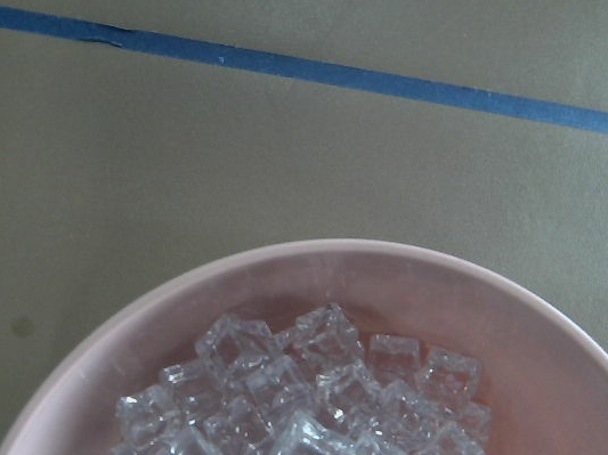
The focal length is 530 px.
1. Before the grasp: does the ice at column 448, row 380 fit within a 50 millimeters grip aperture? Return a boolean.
True
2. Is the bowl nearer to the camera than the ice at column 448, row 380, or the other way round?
The bowl
